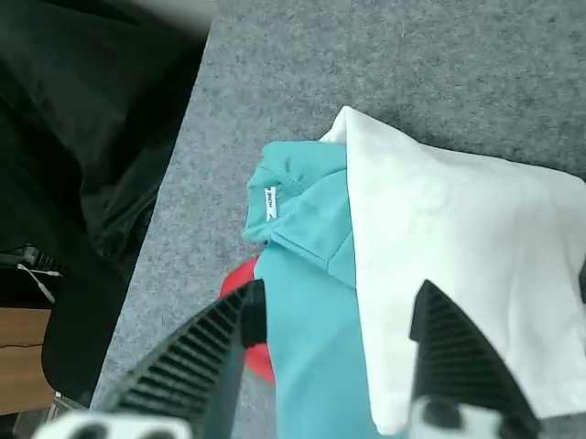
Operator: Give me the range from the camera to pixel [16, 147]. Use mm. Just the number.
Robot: 533
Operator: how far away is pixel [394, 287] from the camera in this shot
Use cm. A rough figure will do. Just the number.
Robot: 24
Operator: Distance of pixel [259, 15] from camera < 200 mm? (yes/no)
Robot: no
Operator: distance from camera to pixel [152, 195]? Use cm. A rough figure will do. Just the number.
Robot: 49
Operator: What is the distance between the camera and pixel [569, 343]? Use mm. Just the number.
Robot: 246
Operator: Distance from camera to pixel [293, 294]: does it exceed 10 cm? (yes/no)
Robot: yes
